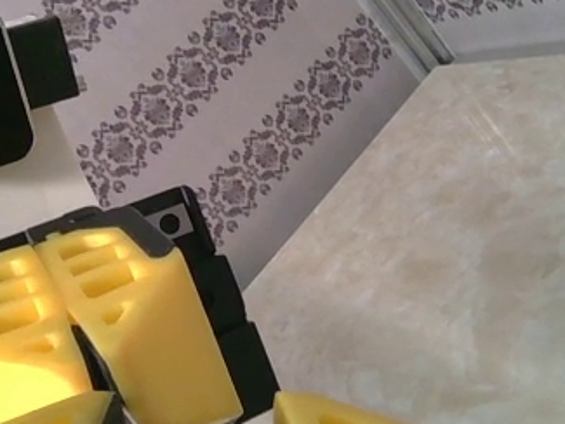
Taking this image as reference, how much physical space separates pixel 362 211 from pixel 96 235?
23.29 inches

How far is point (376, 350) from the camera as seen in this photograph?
56.7 cm

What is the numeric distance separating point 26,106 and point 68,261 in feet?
0.17

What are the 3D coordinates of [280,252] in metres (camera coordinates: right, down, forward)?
(-0.004, 0.045, 0.779)

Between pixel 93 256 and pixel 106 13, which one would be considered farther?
pixel 106 13

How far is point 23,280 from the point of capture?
0.13 metres

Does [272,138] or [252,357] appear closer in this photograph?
[252,357]

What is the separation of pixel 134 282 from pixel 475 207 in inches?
20.70

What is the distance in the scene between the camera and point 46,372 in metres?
0.10

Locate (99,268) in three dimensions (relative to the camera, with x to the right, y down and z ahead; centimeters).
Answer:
(-3.6, 1.1, 13.4)

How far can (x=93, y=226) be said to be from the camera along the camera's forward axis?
0.521ft

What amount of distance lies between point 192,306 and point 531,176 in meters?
0.52

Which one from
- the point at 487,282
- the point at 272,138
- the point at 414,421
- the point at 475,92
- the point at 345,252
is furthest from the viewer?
the point at 272,138

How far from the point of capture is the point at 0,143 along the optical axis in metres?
0.17

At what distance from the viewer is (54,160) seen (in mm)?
178

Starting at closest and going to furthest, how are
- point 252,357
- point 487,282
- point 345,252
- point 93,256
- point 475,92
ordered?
point 93,256 < point 252,357 < point 487,282 < point 345,252 < point 475,92

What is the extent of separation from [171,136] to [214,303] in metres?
0.59

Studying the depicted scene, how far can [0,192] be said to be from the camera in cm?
17.3

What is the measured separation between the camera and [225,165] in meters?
0.80

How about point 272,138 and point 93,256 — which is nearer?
point 93,256

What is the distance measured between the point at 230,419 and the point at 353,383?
0.45 m

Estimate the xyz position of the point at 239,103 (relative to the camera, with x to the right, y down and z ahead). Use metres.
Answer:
(-0.052, -0.127, 0.797)

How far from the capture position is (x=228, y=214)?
0.81 meters
